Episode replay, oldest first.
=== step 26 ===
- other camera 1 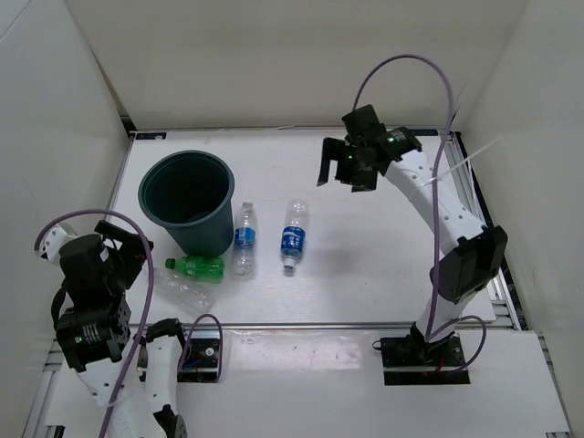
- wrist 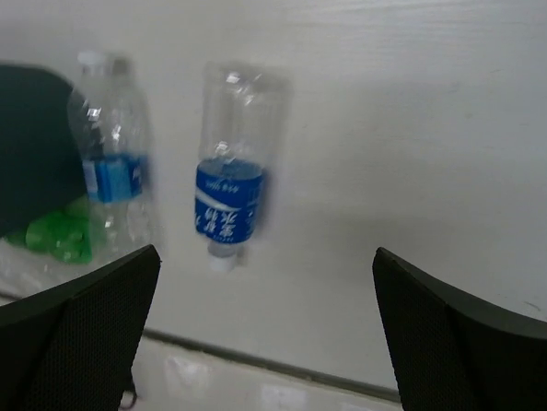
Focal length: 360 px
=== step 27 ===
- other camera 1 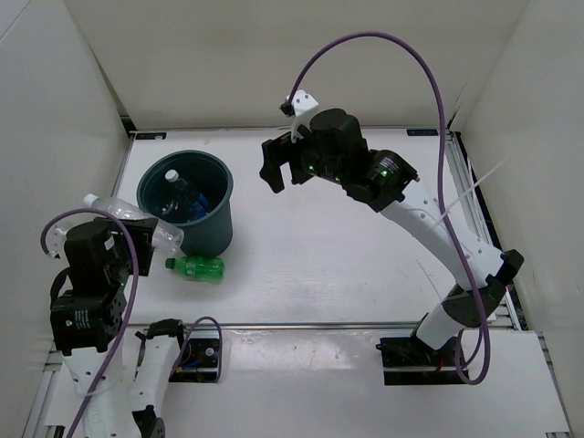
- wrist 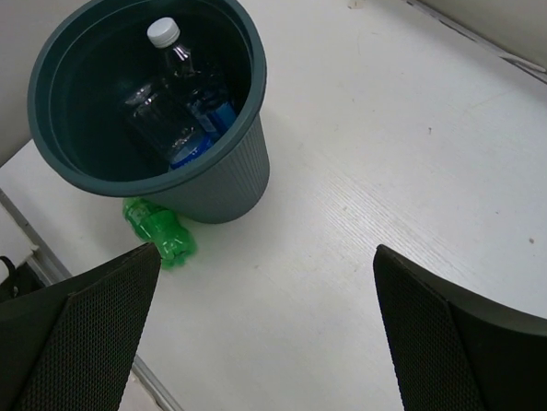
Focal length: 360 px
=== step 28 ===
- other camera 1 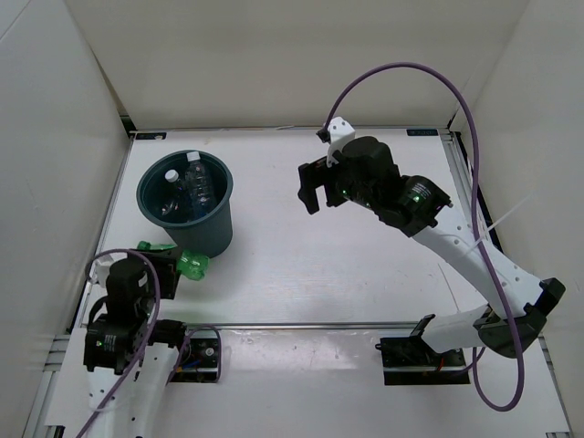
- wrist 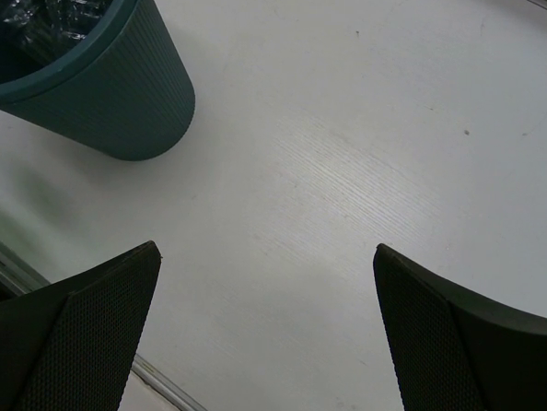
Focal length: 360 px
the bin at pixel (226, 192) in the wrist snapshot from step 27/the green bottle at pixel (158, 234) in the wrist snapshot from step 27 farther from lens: the green bottle
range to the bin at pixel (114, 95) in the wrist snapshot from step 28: 12.9 inches
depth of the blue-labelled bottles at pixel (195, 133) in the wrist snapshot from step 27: 17.5 inches
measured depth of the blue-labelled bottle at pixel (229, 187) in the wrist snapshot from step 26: 13.0 inches
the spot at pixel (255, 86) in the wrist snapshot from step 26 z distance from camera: 13.7 inches
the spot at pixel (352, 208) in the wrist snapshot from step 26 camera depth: 14.1 inches
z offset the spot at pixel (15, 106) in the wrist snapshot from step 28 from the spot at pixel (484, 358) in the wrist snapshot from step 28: 8.3 inches
